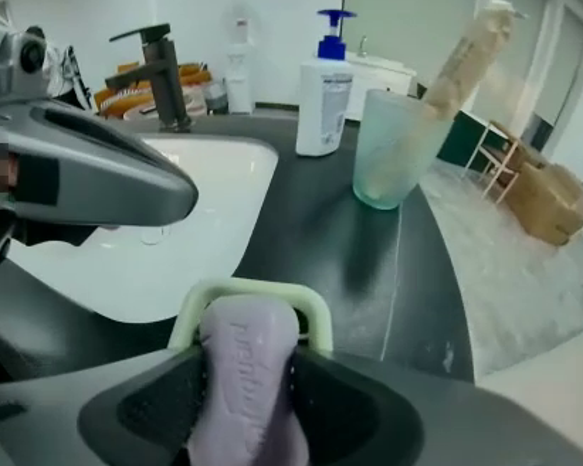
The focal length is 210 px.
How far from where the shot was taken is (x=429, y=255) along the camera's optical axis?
0.182 metres

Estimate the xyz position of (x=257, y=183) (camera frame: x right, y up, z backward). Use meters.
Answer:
(-0.040, 0.060, -0.250)

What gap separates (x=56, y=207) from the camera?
5.2cm

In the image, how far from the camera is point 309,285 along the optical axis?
151 millimetres

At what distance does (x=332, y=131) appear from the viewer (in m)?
0.248

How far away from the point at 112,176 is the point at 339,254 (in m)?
0.158

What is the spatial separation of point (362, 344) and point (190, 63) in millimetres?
3291

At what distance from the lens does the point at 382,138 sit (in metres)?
0.167

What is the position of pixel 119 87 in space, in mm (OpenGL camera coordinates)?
(-209, 195, -189)

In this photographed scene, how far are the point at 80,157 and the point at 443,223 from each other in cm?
175.5

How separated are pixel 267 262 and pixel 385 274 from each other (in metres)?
0.092

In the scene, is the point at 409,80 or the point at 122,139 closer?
the point at 122,139

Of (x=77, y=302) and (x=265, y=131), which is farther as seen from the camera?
(x=265, y=131)

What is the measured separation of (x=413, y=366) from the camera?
118 millimetres

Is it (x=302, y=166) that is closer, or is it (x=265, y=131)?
(x=302, y=166)

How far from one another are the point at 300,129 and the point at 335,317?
21.0cm

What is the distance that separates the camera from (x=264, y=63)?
2.127 meters

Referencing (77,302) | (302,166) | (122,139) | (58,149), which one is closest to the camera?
(58,149)

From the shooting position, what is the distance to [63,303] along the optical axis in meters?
0.103

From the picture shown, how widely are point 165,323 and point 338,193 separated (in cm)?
19.8

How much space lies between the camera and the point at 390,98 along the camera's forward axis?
0.513 ft

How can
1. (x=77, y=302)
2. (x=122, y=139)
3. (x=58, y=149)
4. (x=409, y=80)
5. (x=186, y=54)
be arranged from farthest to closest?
(x=186, y=54) > (x=409, y=80) > (x=77, y=302) > (x=122, y=139) > (x=58, y=149)

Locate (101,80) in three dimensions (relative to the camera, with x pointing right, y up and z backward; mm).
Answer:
(-2985, 2660, -2242)
